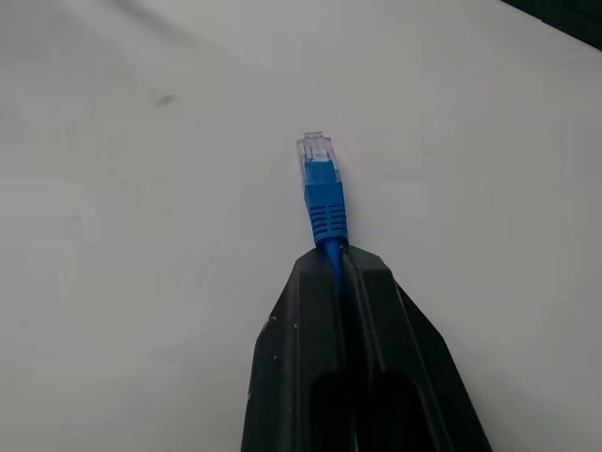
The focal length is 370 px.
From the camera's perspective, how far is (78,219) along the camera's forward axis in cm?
11.8

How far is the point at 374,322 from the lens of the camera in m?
0.064

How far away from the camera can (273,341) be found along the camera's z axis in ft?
0.213

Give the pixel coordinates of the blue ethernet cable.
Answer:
(324,212)

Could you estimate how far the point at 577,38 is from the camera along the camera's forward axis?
0.182 m

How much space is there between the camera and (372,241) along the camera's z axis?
0.373ft

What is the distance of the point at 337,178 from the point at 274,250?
1.12 inches

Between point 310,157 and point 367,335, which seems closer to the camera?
point 367,335

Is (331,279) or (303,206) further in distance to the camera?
(303,206)

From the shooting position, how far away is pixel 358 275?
7.4 cm

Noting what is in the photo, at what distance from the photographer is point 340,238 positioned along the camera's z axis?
0.325ft

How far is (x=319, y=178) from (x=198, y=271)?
0.146 ft

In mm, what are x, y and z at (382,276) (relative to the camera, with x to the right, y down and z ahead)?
(17, 10, 73)

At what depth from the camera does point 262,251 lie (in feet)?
0.366

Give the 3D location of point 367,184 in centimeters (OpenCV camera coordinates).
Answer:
(2.4, -1.5, 12.7)

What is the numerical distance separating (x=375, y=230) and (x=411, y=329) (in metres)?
0.055
